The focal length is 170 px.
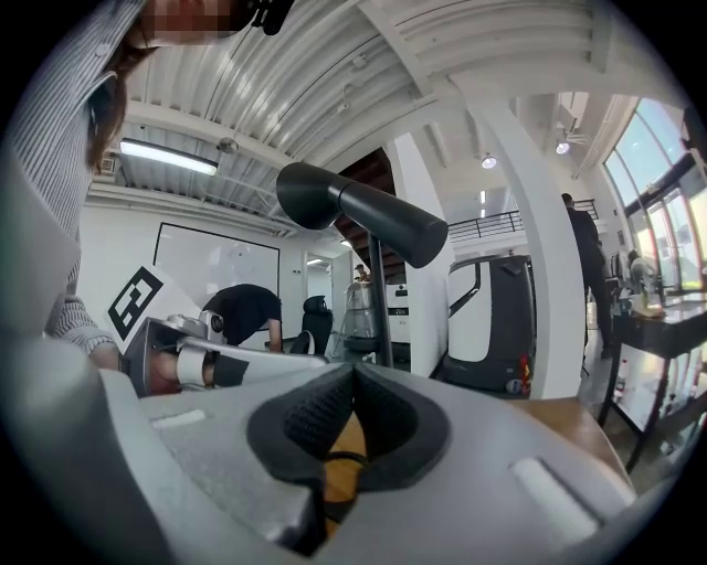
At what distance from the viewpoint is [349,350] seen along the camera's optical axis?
258.5cm

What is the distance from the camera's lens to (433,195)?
2.62 metres

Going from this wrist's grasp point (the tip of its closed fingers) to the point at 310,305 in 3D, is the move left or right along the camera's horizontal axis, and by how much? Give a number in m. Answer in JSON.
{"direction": "left", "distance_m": 0.368}

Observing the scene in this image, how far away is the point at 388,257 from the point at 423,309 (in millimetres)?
2036

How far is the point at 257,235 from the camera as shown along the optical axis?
314.8cm

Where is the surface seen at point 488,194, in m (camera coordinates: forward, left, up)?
(5.206, -5.412, 3.543)

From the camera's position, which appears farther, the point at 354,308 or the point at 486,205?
the point at 486,205

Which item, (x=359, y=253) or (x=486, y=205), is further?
(x=486, y=205)

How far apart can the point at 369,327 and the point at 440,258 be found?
54.20 inches

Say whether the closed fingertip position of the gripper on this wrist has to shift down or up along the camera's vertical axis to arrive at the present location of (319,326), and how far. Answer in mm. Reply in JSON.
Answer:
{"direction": "down", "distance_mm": 302}

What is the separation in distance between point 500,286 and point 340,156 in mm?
1943

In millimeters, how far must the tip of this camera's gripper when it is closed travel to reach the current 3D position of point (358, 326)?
2497

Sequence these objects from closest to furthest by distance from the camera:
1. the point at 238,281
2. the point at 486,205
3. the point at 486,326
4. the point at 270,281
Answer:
1. the point at 486,326
2. the point at 238,281
3. the point at 270,281
4. the point at 486,205

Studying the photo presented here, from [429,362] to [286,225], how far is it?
3174 mm

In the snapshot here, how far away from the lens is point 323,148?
1662 mm

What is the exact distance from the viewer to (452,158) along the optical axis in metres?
4.87

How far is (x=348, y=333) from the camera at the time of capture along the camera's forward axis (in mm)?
2699

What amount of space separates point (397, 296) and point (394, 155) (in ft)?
5.03

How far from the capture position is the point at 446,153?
475.6 centimetres

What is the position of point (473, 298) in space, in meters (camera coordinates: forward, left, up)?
(1.112, -0.902, -0.124)

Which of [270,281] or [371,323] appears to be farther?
[371,323]

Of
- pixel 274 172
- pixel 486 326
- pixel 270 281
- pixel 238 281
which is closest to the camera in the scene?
pixel 486 326

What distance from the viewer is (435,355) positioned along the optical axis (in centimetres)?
145.4

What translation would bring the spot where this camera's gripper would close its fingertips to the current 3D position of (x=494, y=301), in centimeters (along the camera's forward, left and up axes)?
(88.8, -101.3, -8.8)

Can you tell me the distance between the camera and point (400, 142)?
1.48 meters

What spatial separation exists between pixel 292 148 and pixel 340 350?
3023mm

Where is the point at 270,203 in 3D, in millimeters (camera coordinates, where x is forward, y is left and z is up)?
(2524, 1450, 1350)
